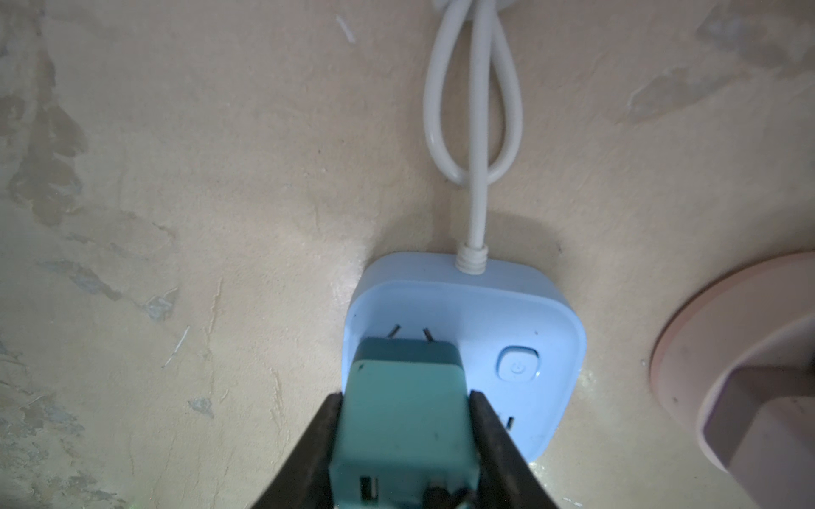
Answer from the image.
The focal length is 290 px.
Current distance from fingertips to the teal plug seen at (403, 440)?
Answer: about 0.021 m
